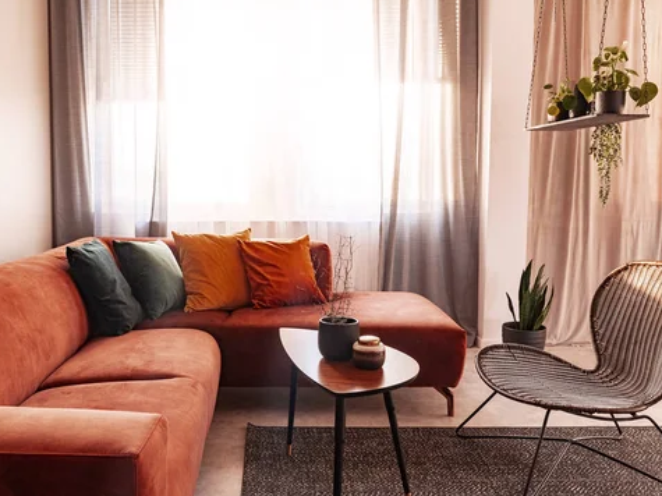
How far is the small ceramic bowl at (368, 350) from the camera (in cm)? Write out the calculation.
Edge pixels: (368, 334), (368, 369)
Actual size ~ 11.6 cm
Size in pixels = 369 - 334 = 35 px
Focal length ~ 610 px
Distance from the camera = focal length * actual size / size in pixels = 610 * 11.6 / 35 = 202.2 cm
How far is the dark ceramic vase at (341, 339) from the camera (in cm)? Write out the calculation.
Edge pixels: (338, 316), (338, 362)
Actual size ~ 15.8 cm
Size in pixels = 362 - 316 = 46 px
Distance from the camera = focal length * actual size / size in pixels = 610 * 15.8 / 46 = 209.5 cm
